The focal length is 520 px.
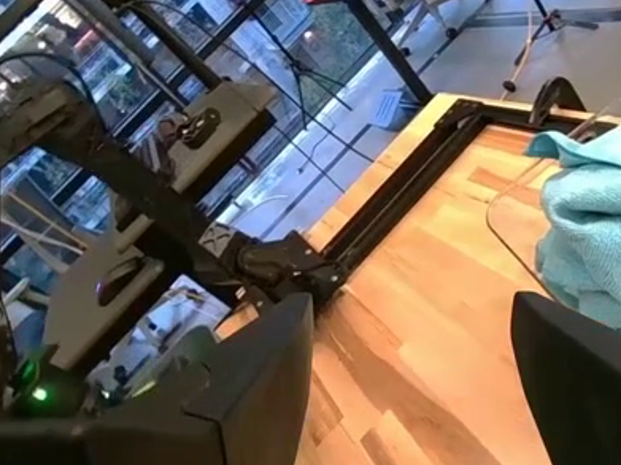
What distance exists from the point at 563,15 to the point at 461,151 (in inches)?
89.29

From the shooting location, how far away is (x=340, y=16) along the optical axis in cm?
360.4

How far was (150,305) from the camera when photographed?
1121 mm

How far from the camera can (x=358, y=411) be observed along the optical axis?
21.46 inches

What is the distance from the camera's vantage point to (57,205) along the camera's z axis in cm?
324.6

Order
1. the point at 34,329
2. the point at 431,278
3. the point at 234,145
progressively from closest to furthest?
the point at 431,278 < the point at 234,145 < the point at 34,329

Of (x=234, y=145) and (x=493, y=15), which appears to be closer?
(x=234, y=145)

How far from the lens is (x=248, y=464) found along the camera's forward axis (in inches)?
2.70

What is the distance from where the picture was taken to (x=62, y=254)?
9.304 feet

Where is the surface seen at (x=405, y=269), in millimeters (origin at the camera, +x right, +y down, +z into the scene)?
(121, 46, 641)

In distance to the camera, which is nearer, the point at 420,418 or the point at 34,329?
the point at 420,418

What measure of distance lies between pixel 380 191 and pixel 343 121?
2780 millimetres

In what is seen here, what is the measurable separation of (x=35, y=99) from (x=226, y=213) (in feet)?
10.731

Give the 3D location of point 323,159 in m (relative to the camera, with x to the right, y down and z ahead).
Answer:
(0.093, -0.473, 3.344)

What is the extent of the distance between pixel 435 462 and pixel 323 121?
3388mm

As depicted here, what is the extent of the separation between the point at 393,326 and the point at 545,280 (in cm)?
26.3

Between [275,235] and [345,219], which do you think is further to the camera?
[275,235]

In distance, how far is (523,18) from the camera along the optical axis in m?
2.718

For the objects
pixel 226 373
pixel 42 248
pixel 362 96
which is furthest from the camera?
pixel 362 96

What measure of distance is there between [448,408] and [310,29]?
3.506 meters

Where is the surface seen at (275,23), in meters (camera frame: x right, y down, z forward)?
(-0.228, -1.432, 3.540)

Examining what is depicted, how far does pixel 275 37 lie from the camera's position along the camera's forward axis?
3.570 meters

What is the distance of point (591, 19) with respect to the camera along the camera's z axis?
89.50 inches
